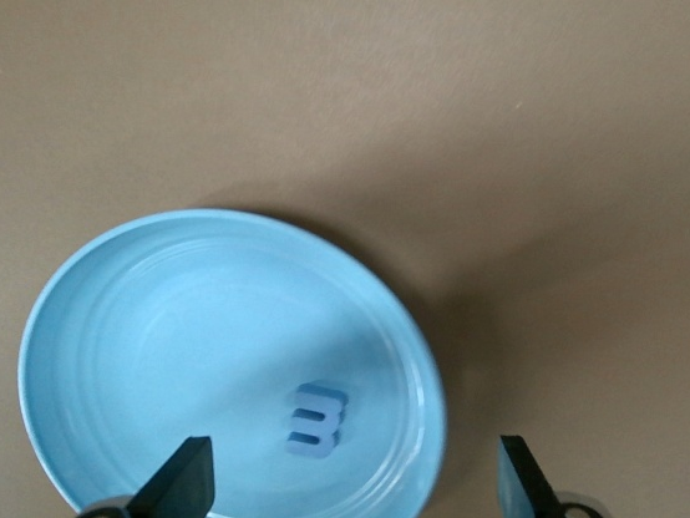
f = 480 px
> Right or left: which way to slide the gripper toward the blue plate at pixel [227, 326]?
left
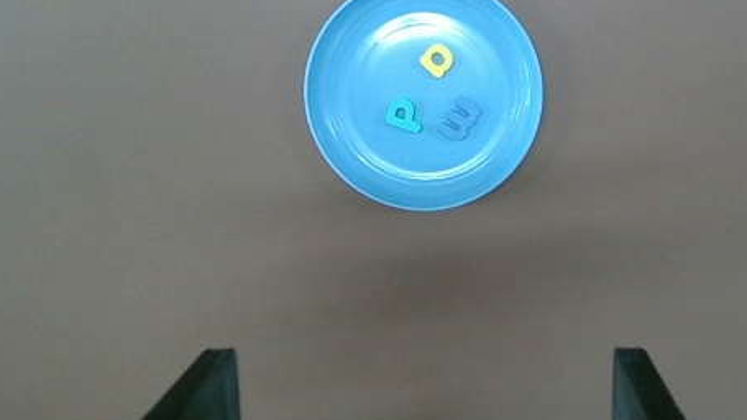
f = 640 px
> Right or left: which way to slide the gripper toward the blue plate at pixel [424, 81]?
left
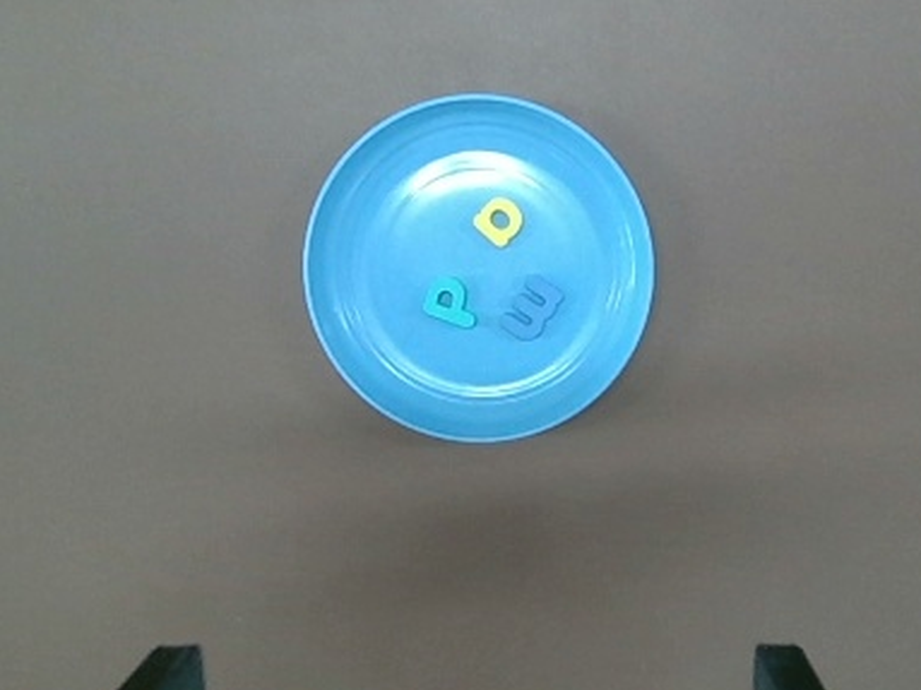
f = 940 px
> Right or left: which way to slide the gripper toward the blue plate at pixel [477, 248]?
left
